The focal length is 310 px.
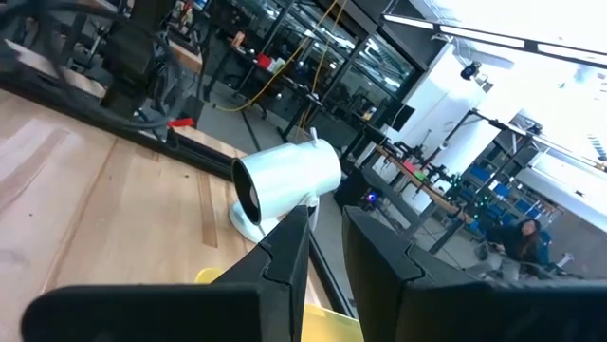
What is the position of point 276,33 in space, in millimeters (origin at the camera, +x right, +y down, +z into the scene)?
(-315, -1652, 3748)

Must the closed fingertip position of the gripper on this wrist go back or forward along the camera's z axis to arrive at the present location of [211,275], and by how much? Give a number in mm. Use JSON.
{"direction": "forward", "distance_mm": 176}

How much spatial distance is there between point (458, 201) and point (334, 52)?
242.0 centimetres

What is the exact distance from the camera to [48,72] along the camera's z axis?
50.7 centimetres

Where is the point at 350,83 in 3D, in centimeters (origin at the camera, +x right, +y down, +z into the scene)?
(67.8, -121.0, 433.3)

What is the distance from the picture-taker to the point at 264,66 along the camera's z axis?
368.2cm

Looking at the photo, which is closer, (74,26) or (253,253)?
(253,253)

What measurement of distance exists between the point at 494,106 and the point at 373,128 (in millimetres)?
1891

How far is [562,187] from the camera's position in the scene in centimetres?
403.7

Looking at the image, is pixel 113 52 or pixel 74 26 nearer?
pixel 113 52

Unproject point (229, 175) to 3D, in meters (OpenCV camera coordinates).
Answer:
(-0.142, 0.012, 0.607)

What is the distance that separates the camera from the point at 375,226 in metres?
0.087

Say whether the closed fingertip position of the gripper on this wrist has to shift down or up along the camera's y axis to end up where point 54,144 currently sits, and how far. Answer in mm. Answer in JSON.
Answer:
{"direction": "up", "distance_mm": 50}

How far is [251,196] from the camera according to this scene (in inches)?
18.61

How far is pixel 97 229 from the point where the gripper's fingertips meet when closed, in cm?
32.4

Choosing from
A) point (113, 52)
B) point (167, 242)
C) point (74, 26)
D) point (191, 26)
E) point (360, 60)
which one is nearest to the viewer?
point (167, 242)

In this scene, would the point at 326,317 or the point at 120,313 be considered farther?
the point at 326,317

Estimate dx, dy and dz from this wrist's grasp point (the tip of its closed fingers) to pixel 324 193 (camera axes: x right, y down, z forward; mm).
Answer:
(27, 21, 399)

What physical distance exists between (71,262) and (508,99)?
5053 mm

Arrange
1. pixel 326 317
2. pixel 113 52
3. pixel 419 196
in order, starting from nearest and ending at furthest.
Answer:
pixel 326 317 → pixel 113 52 → pixel 419 196

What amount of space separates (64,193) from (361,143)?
398.5 centimetres

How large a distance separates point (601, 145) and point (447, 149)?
5.958ft

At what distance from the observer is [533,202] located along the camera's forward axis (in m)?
4.189

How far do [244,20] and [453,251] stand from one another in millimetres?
3742

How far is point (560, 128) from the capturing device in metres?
3.957

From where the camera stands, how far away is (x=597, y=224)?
3.757 m

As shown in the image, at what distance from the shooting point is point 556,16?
2920 mm
